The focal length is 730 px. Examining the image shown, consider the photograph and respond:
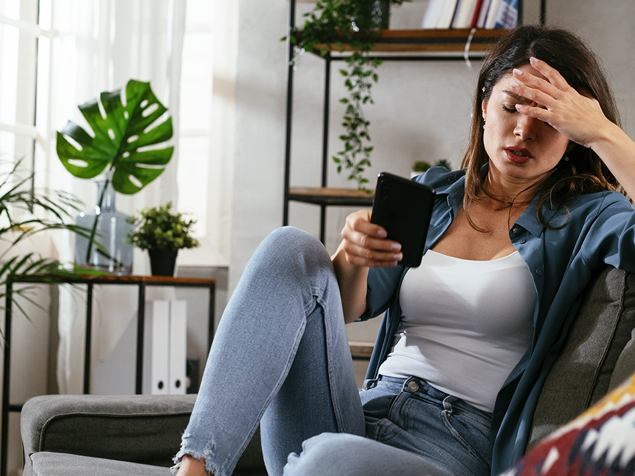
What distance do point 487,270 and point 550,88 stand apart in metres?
0.29

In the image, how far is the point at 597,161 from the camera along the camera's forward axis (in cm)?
126

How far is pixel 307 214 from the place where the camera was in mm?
2564

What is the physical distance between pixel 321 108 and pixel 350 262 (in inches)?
61.2

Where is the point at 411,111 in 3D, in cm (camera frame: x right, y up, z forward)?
(32, 43, 248)

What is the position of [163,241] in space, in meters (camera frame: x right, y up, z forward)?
(-0.48, -0.01, 2.29)

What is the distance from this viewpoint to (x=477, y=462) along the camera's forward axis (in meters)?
1.01

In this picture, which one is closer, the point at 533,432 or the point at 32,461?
the point at 533,432

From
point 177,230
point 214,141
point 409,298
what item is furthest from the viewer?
point 214,141

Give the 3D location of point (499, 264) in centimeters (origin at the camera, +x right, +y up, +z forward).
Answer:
(28, -4, 114)

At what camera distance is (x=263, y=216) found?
262 cm

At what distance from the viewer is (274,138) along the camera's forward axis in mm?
2604

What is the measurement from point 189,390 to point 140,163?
798 millimetres

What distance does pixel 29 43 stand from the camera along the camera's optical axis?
2.66 m

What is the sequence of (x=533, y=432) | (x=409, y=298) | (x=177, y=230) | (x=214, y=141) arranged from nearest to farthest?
(x=533, y=432), (x=409, y=298), (x=177, y=230), (x=214, y=141)

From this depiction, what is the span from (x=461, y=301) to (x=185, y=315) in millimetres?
1399

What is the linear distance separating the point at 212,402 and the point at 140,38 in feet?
6.29

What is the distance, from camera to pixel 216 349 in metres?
0.95

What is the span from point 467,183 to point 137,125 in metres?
1.31

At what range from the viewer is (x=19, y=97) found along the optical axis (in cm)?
263

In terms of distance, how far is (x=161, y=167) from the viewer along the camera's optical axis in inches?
101

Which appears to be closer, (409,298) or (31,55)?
(409,298)
